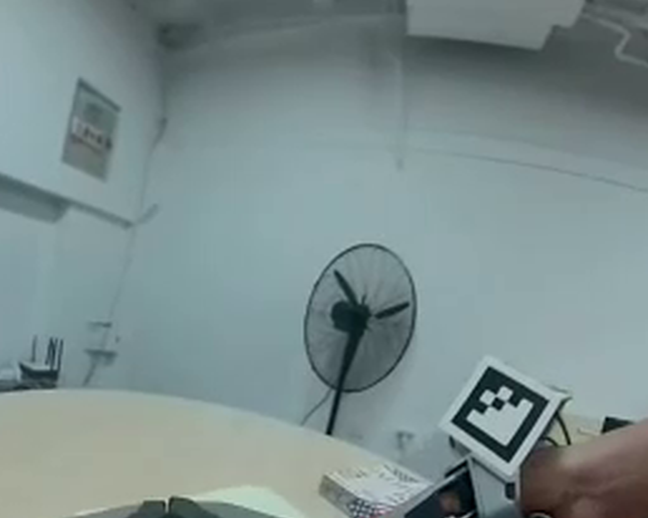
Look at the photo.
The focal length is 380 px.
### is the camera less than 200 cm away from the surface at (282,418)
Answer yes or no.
no

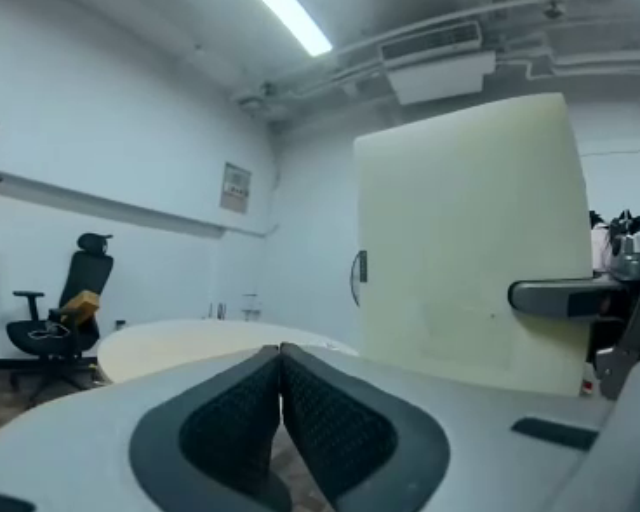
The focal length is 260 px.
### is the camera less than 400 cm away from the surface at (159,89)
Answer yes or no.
yes

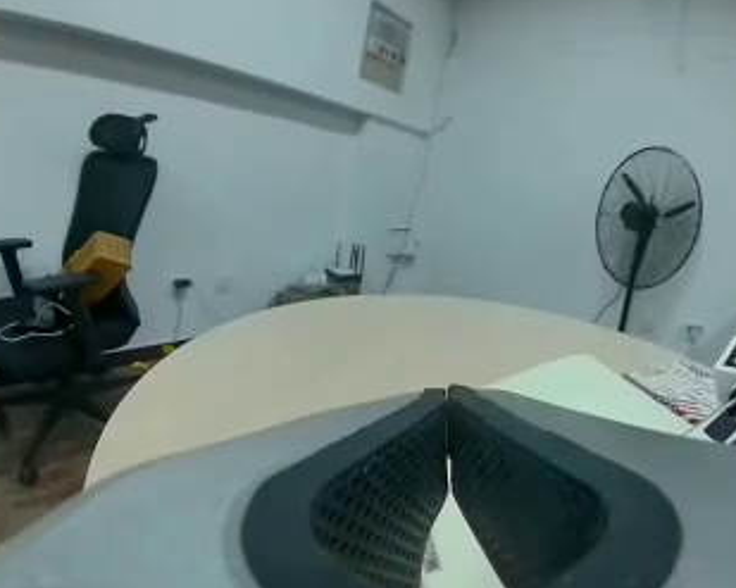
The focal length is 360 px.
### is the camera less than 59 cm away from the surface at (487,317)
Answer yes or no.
no

